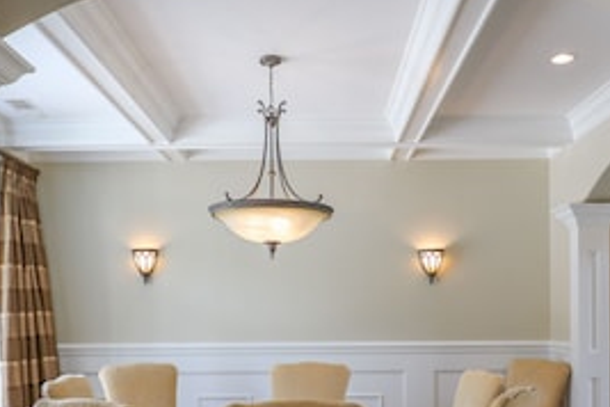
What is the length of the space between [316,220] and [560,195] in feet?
8.18

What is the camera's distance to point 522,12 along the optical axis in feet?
10.4

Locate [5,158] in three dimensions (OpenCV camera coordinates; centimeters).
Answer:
(-208, -28, 478)

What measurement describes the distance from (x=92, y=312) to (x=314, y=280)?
1816 mm

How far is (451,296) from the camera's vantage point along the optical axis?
5.28 metres

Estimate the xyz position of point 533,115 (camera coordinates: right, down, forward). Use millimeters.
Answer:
(1624, -591, 4844)

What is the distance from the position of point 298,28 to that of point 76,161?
278 centimetres

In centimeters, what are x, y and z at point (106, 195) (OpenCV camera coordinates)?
(-160, -3, 548)

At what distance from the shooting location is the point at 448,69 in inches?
144

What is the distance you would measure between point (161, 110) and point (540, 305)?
3250 millimetres

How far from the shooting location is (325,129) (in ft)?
16.4

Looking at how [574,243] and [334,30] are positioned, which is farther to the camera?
[574,243]

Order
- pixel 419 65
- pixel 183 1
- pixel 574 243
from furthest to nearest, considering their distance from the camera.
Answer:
1. pixel 574 243
2. pixel 419 65
3. pixel 183 1

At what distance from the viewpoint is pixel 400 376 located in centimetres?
518

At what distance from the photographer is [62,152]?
5.33 meters

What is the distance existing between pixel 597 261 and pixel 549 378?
905 mm

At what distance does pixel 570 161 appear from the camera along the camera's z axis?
16.4 ft

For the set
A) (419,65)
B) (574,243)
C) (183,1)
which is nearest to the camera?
(183,1)

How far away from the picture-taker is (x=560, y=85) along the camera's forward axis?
165 inches

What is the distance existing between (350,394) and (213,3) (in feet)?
10.4

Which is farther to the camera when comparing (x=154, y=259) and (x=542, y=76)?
(x=154, y=259)

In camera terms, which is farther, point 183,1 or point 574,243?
point 574,243

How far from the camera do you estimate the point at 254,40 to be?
3580 mm
